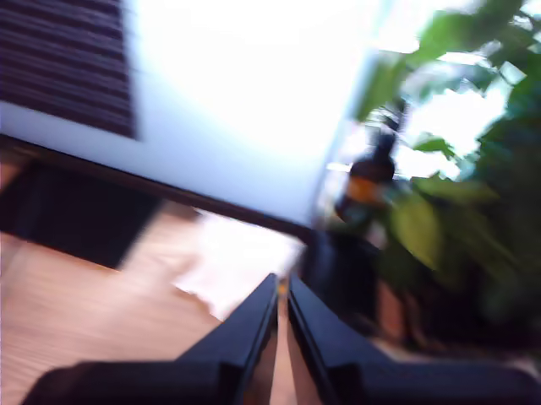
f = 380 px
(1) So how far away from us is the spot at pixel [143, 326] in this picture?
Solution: roughly 15.2 in
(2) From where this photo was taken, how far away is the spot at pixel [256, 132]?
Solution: roughly 10.9 in
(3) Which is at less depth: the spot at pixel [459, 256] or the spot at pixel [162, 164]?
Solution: the spot at pixel [459, 256]
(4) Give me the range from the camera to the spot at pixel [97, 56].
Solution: roughly 10.6 in
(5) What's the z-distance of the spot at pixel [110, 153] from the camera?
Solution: roughly 13.1 in
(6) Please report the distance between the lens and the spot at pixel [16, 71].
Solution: roughly 11.8 in
